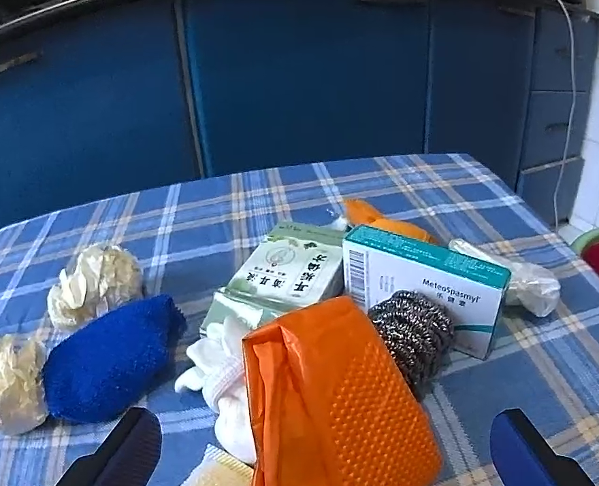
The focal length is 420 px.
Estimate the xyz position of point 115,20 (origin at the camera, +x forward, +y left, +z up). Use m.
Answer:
(0.483, 0.256, 0.313)

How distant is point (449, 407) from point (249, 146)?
56.5 centimetres

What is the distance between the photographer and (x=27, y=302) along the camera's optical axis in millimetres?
289

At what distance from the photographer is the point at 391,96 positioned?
750 mm

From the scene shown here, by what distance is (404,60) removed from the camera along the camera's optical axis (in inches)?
28.52

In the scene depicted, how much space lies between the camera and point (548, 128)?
103.3cm

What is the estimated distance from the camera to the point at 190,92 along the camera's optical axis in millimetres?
592

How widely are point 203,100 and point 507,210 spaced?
45.9cm

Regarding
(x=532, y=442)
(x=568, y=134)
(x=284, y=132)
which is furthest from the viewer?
(x=568, y=134)

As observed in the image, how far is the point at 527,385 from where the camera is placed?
181 millimetres

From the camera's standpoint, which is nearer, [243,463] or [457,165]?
[243,463]

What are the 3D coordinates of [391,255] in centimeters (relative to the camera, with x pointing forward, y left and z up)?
(20.6, -4.6, -0.6)

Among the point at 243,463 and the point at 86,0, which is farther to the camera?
the point at 86,0

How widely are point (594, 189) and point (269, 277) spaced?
1.421 meters

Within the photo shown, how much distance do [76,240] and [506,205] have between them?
39.7 centimetres

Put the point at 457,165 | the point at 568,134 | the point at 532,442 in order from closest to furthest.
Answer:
the point at 532,442, the point at 457,165, the point at 568,134

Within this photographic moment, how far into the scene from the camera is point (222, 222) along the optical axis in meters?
0.354

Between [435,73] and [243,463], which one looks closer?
[243,463]

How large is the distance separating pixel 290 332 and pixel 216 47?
562 millimetres

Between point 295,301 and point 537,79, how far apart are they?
104.6 cm

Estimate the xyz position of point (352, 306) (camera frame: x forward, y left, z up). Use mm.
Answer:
(144, -18, -22)

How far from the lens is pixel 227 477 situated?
14.6 cm

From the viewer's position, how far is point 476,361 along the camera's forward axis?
20.0cm
